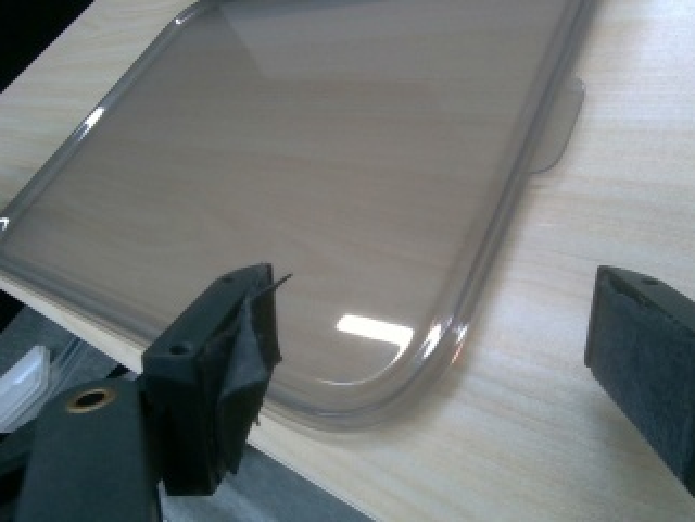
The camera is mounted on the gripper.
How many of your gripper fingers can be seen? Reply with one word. Two
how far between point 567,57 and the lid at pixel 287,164 14cm
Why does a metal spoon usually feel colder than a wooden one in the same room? Metal conducts heat away from your skin faster than wood does.
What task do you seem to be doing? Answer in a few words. Reaching to grasp something on a table
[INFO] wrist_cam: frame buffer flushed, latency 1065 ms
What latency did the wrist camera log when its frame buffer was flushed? The logged latency was 1065 ms.
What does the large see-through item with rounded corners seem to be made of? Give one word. Plastic
